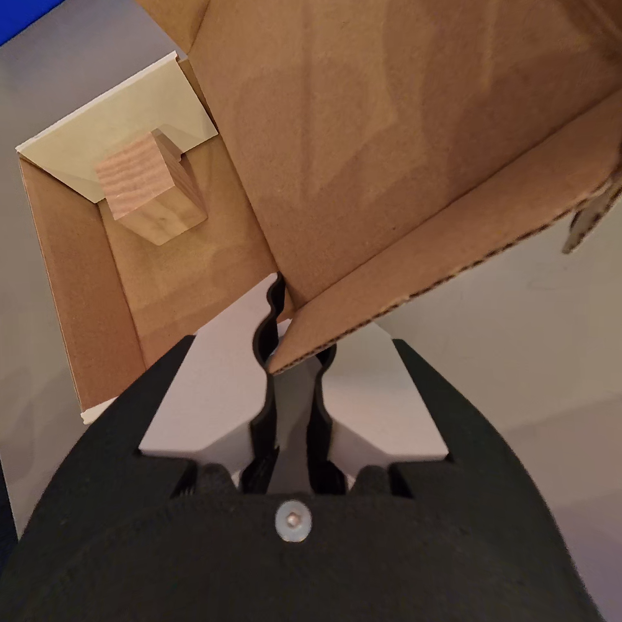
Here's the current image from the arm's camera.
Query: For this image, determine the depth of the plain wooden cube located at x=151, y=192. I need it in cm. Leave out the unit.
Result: 15.8
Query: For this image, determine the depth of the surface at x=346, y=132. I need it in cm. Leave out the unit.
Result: 10.1
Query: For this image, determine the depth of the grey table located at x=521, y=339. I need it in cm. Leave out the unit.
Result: 16.0
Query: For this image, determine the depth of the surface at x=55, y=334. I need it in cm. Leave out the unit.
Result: 20.0
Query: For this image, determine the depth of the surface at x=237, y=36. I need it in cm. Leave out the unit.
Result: 12.6
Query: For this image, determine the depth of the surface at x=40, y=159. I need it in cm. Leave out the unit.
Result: 16.3
